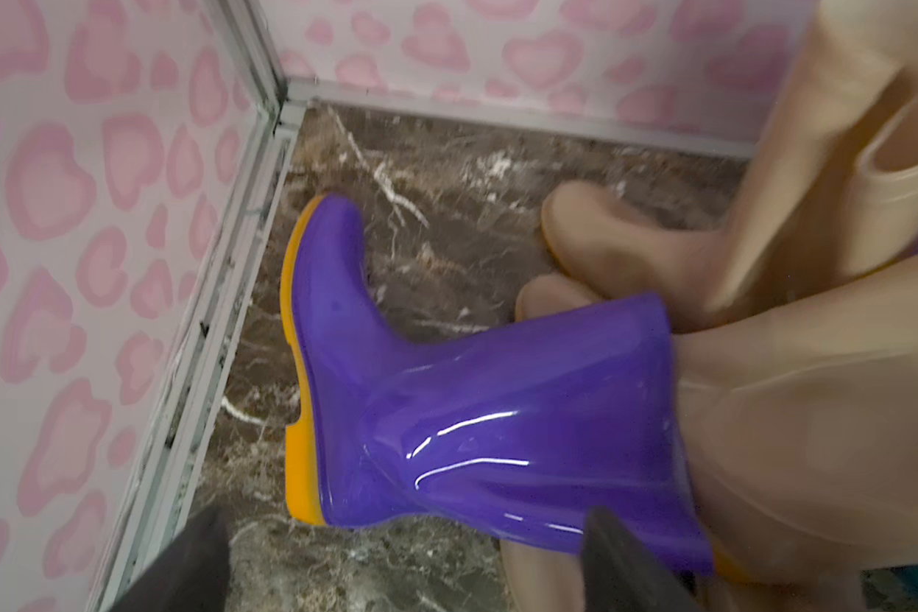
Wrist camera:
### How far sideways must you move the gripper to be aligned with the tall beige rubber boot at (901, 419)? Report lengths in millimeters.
Relative to the jaws, the side-to-side position of the tall beige rubber boot at (901, 419) is 245 millimeters to the right.

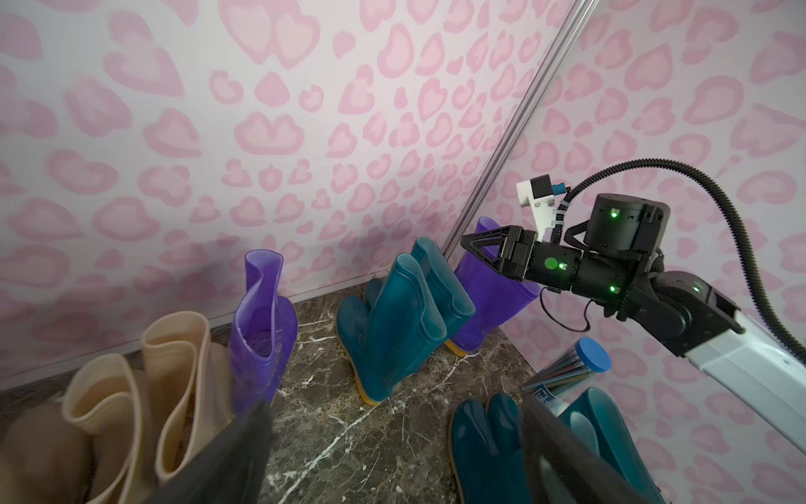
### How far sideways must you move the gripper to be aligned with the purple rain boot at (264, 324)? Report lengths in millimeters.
Relative to the jaws, the side-to-side position of the purple rain boot at (264, 324) is 161 millimeters to the left.

